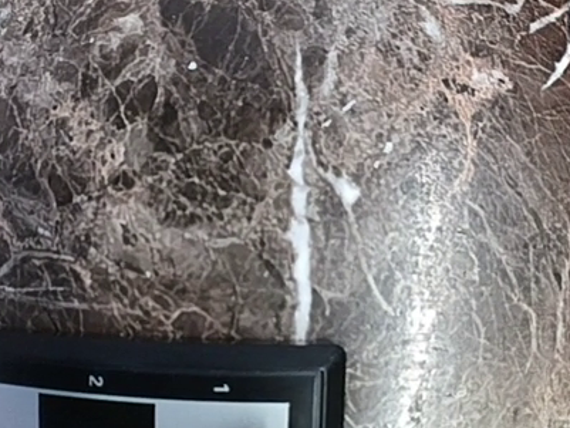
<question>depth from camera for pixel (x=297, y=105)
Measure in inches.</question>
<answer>5.7</answer>
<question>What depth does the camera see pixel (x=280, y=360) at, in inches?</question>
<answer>4.5</answer>
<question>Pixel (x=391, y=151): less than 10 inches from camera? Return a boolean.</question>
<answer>True</answer>
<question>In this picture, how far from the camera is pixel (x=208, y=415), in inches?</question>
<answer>4.4</answer>
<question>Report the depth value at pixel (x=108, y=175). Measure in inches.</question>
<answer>5.4</answer>
